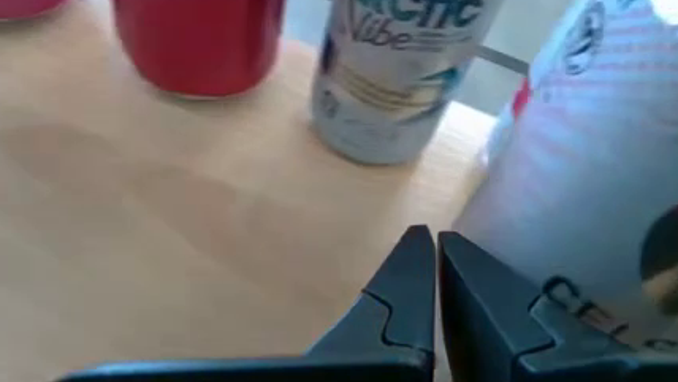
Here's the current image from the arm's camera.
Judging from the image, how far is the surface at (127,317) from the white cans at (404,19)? ~128 millimetres.
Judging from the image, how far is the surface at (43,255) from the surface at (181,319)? ~49 millimetres.
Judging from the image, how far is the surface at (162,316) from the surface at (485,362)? ~130 millimetres.
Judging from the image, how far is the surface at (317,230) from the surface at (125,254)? ~66 millimetres.
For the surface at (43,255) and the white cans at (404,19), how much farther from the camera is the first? ~24 millimetres.
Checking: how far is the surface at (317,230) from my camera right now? ~201 millimetres.
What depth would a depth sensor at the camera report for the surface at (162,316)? ~175 millimetres.
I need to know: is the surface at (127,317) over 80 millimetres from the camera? Yes.
